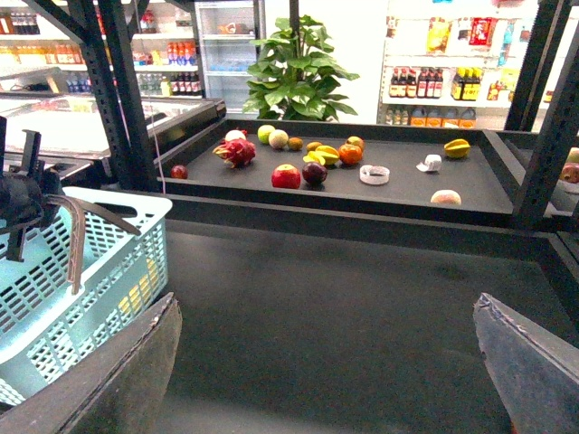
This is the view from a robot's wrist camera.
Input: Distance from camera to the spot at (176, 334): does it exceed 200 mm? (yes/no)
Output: no
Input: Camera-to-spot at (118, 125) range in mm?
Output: 948
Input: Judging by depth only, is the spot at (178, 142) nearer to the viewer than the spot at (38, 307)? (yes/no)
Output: no
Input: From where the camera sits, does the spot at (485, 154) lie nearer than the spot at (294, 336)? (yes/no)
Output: no
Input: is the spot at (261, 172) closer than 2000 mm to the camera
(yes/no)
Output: yes
